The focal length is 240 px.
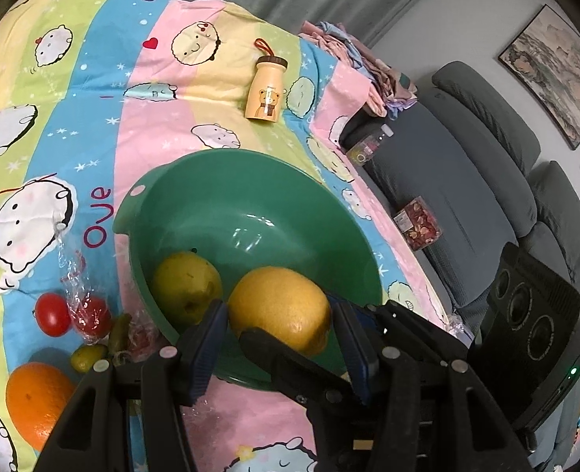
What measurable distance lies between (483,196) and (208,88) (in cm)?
85.6

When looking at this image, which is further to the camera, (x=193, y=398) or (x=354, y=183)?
(x=354, y=183)

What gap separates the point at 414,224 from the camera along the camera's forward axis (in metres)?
0.593

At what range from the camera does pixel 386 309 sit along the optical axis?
151 mm

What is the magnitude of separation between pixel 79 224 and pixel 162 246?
0.091m

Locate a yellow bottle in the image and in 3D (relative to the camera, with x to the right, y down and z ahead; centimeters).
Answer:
(268,93), at (-4.0, -27.2, 40.4)

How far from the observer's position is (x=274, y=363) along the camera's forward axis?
9.1 cm

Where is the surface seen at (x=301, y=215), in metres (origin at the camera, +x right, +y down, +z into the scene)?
(0.013, -0.023, 0.266)

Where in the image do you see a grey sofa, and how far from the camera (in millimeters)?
[461, 184], 625 millimeters

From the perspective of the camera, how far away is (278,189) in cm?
25.2

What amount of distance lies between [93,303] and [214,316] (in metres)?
0.101

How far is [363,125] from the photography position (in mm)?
727

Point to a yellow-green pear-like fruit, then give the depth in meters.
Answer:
[185,286], 0.143 meters

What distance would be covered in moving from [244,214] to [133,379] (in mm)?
209

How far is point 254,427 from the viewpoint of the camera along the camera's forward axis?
0.470ft

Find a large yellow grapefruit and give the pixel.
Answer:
[280,302]

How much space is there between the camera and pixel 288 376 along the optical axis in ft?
0.282

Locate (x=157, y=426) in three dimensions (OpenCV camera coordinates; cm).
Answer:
(-3.4, 4.8, 4.0)

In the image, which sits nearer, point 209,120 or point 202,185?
point 202,185

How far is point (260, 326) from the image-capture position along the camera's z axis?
104mm

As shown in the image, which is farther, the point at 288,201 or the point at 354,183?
the point at 354,183

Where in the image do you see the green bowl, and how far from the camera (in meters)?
[138, 192], 0.138 meters
